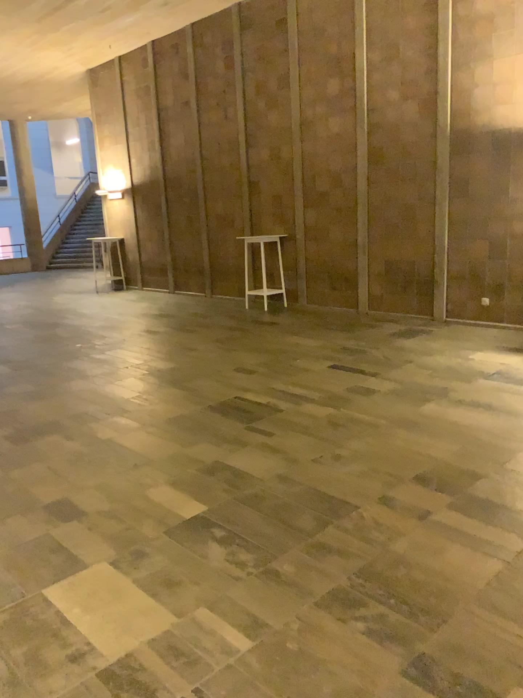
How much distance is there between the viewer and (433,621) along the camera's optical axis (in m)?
2.17

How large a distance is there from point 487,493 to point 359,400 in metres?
1.65

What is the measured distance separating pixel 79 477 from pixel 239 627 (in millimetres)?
1707

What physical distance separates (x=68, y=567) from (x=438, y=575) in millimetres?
1630

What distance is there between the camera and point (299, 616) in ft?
7.31

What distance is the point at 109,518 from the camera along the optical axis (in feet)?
9.94

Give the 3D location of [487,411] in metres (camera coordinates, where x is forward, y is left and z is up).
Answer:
(4.31, -1.69, -0.52)

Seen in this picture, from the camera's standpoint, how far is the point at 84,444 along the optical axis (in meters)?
4.03

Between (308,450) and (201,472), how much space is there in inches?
28.5

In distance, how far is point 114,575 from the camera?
254cm

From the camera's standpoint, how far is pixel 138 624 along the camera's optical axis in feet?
7.29

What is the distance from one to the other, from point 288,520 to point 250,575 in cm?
48

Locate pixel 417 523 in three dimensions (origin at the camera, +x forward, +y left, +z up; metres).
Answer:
(2.83, -0.77, -0.89)

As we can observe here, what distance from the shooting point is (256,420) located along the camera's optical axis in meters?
4.39

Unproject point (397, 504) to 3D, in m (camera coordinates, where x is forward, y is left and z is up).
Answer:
(3.03, -0.72, -0.85)

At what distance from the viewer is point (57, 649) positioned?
2123mm

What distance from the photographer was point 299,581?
2.44 meters
